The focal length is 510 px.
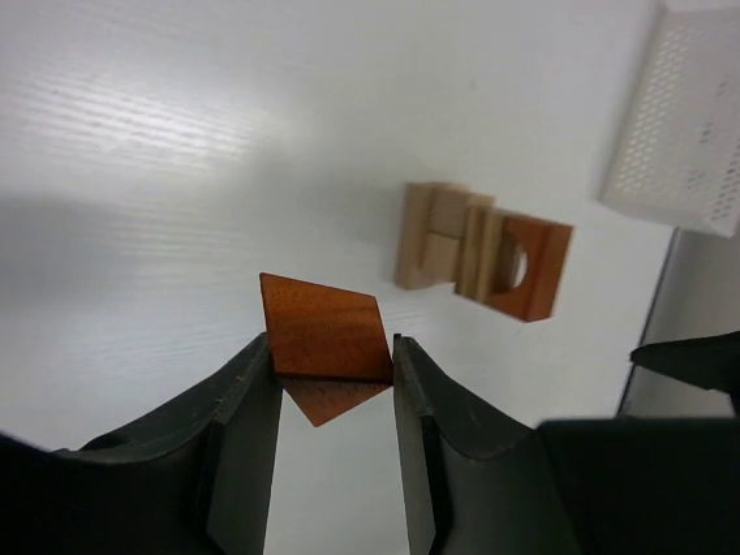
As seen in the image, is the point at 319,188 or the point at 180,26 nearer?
the point at 180,26

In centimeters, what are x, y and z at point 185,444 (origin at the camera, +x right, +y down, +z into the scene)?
(-2.5, 2.3, 6.8)

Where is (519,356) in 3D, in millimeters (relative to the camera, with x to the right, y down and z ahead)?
(155, 82, 532)

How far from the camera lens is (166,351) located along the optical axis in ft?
0.876

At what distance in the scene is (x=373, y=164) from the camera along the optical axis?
0.327m

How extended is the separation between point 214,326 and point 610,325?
22.40 inches

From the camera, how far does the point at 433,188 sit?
354 millimetres

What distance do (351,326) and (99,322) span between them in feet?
0.507

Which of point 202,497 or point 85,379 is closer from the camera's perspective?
point 202,497

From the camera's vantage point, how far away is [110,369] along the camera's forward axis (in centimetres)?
24.9

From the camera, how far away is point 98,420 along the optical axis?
25.2 centimetres

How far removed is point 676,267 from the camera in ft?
3.043

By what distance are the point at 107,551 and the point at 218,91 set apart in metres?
0.235

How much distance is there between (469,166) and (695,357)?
0.654 feet

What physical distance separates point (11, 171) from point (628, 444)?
0.781 ft

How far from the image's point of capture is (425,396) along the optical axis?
94 mm

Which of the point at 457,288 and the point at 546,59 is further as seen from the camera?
the point at 546,59

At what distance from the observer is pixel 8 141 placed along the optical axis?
0.197 meters

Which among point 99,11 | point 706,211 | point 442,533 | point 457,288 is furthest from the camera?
point 706,211

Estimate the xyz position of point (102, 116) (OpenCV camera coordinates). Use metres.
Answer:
(-0.115, -0.069, 0.217)

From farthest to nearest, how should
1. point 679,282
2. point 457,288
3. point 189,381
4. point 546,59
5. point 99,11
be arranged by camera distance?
point 679,282 → point 546,59 → point 457,288 → point 189,381 → point 99,11

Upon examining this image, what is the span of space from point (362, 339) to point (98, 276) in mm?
153

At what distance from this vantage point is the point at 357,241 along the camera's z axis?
336 millimetres
